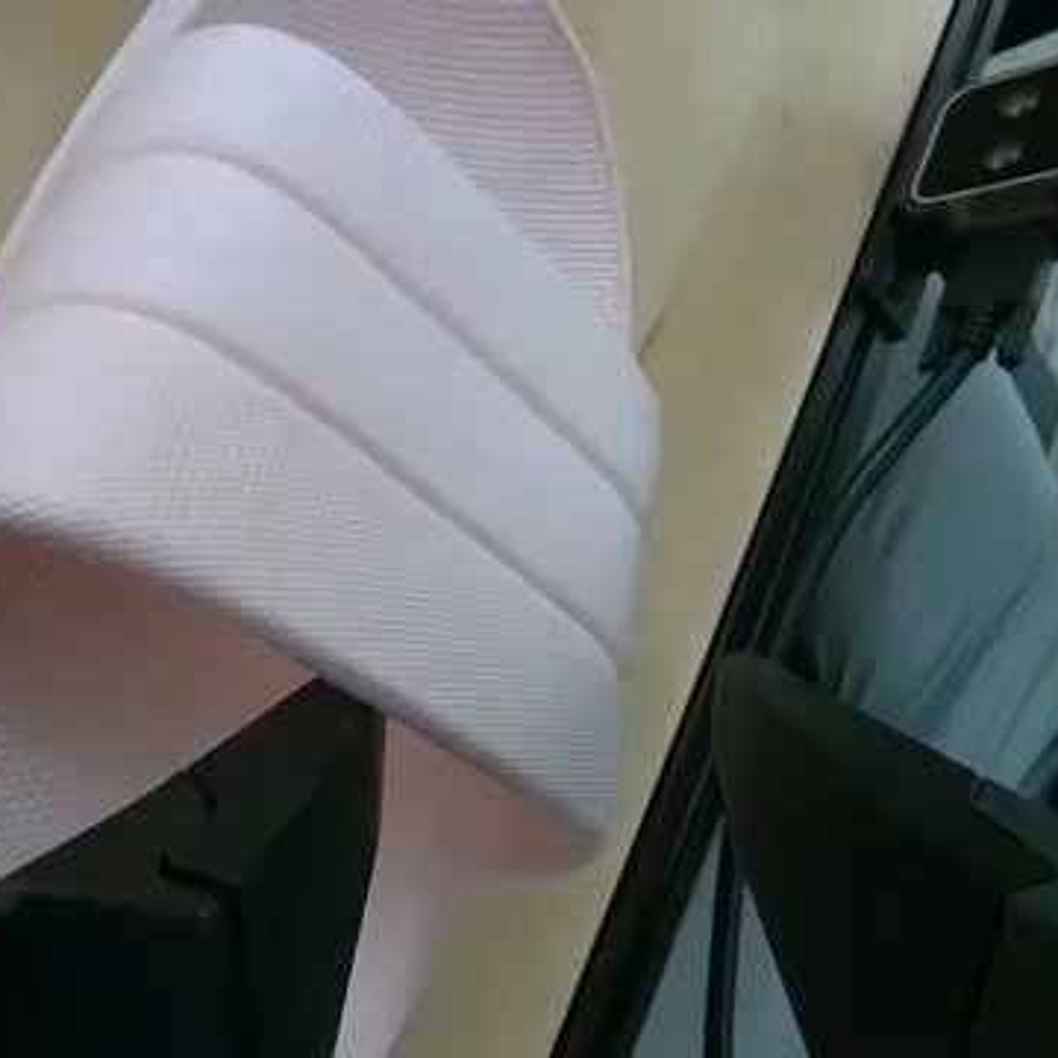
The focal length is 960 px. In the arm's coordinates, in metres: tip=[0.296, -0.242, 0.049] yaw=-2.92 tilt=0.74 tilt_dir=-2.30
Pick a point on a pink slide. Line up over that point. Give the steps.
Pink slide: pixel (277, 459)
Going straight down, the gripper lands at: (540, 699)
Gap right in the image ≈ -0.033 m
Gap up in the image ≈ 0.025 m
Image right, in the arm's axes = (cos(yaw), sin(yaw)) = (cos(-2.92), sin(-2.92)) = (-0.976, -0.220)
Image up, in the arm's axes = (-sin(yaw), cos(yaw)) = (0.220, -0.976)
Move = gap right × image right + gap up × image up = -0.033 × (-0.976, -0.220) + 0.025 × (0.220, -0.976) = (0.038, -0.017) m
Goal = tip + move = (0.296, -0.242) + (0.038, -0.017) = (0.334, -0.259) m
Distance to move = √(0.038² + (-0.017)²) = 0.042 m
Lined up before moving (within 0.02 m)? 0.042 ≥ 0.02, so no
